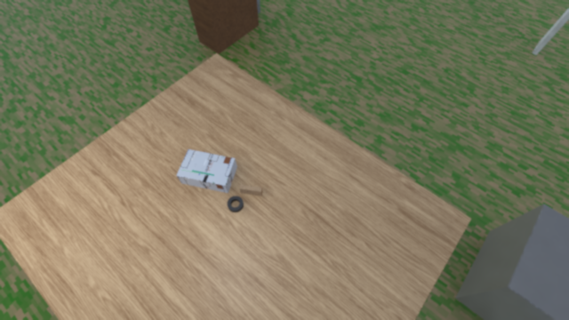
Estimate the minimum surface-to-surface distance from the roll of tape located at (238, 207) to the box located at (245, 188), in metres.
about 0.021 metres
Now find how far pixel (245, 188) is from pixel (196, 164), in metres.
about 0.200 metres
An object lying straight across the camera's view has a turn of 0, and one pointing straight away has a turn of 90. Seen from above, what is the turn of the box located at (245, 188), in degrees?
about 9 deg
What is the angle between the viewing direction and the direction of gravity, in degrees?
about 30 deg
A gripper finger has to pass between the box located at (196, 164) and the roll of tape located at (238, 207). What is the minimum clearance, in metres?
about 0.028 metres
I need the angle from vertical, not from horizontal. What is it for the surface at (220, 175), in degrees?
about 90 deg
